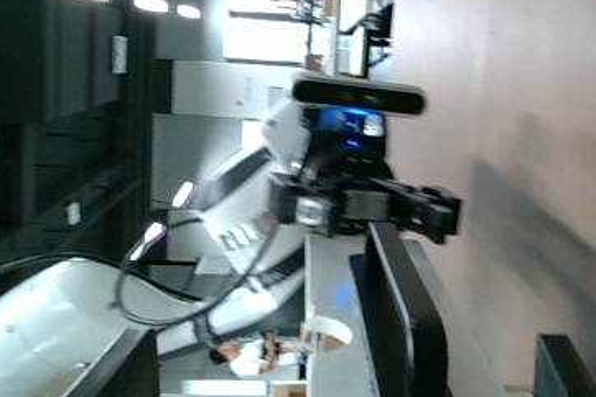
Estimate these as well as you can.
- Tool tip moves 4 cm along its heading. Still short of the handle near (407, 358) afterwards?
[a] Yes
[b] No
- [a]
- Is the handle near (407, 358) left or right of the gripper, and by how much?
- right 1.6 cm
- If I want the jaws centered on the handle near (407, 358) vertically in the wrist view, how far up or down do I go?
[a] down 3.1 cm
[b] up 3.1 cm
- [a]
